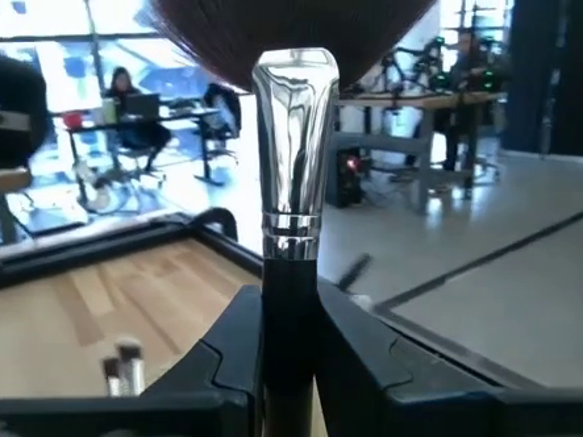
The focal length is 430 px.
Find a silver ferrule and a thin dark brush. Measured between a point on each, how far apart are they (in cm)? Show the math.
Silver ferrule: at (295, 73), depth ~ 8.4 cm
Thin dark brush: at (224, 30), depth ~ 9.5 cm
Offset across the image ~ 2.0 cm
Depth offset = 9.5 - 8.4 = 1.1 cm
Total distance = sqrt(offset across the image**2 + depth offset**2) = sqrt(2.0**2 + 1.1**2) = 2.3 cm
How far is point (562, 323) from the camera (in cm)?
177.6
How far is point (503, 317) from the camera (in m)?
1.851
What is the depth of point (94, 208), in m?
3.639
